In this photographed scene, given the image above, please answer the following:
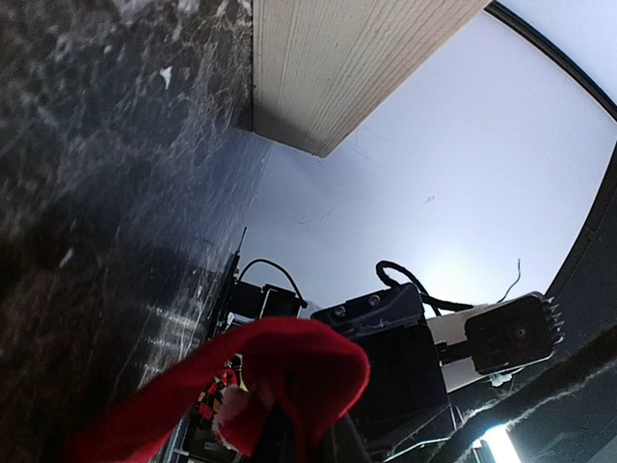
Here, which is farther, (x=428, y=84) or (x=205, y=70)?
(x=428, y=84)

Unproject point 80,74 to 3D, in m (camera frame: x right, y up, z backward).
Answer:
(-0.025, 0.018, -0.029)

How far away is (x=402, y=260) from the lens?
0.816m

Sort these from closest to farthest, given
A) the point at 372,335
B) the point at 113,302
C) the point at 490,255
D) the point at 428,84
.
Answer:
the point at 113,302, the point at 372,335, the point at 428,84, the point at 490,255

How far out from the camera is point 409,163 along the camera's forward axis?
726mm

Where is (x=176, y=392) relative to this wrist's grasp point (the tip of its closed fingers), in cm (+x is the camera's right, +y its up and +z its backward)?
(-3.4, 1.1, 1.6)

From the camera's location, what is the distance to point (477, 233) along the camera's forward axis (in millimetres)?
786

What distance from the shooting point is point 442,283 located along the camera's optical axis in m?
0.833

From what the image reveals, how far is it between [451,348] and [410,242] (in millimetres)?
651

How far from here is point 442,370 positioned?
179 mm

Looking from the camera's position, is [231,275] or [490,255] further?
[490,255]

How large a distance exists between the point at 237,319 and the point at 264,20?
1.874 ft

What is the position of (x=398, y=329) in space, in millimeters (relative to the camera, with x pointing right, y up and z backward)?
(58, -56, -183)

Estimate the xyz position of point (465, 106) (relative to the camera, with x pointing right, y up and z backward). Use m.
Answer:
(0.386, 0.296, -0.672)

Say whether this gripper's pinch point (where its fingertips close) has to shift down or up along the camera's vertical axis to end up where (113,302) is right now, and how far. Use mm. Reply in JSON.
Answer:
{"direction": "up", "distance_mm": 37}

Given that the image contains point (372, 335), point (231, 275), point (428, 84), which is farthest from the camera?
point (428, 84)

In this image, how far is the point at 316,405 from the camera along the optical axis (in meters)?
0.074

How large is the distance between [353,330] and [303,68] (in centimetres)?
14.4

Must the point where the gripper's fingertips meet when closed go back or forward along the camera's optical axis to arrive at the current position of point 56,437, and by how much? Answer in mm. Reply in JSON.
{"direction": "back", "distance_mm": 48}

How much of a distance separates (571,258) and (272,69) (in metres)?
2.374

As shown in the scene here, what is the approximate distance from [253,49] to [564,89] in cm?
95.3

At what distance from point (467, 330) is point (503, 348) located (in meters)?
0.024

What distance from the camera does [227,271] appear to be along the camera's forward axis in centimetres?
51.1

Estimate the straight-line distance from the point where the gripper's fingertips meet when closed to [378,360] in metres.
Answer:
0.105

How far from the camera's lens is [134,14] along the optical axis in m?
0.033

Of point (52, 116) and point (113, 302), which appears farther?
point (113, 302)

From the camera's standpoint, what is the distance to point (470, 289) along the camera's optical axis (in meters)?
0.845
